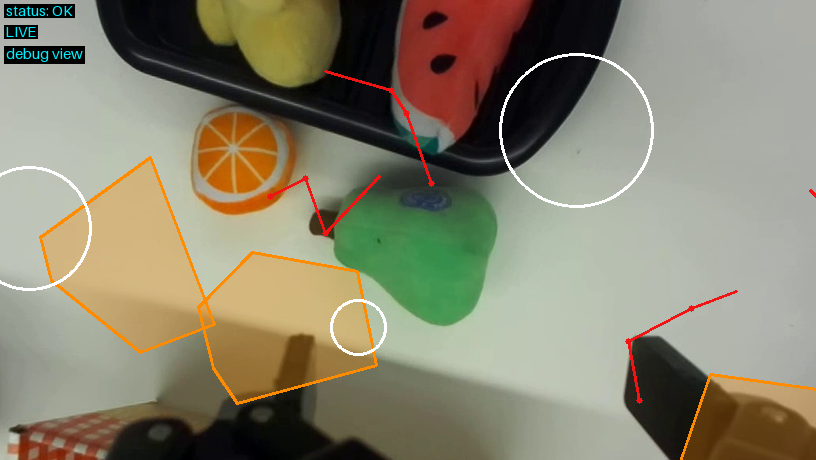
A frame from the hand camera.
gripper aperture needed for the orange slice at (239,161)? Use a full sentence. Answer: In reality, the orange slice at (239,161) is 52 mm wide.
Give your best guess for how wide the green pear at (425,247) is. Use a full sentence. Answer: The green pear at (425,247) is approximately 78 mm in width.
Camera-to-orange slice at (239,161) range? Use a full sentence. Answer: Relative to the camera, the orange slice at (239,161) sits at a depth of 289 mm.
